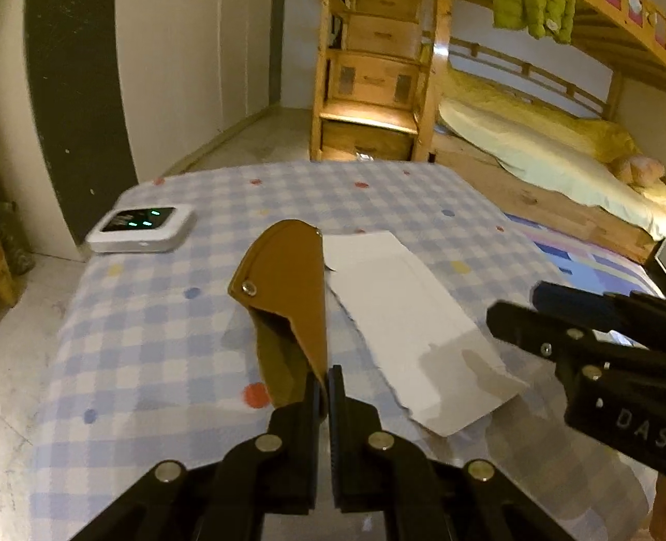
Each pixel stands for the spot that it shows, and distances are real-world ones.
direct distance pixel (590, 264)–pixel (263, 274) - 1533mm
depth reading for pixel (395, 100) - 1396mm
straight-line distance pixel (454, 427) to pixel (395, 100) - 1580mm
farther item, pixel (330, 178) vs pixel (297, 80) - pixel (297, 80)
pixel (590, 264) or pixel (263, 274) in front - pixel (263, 274)
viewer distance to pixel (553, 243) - 1161mm
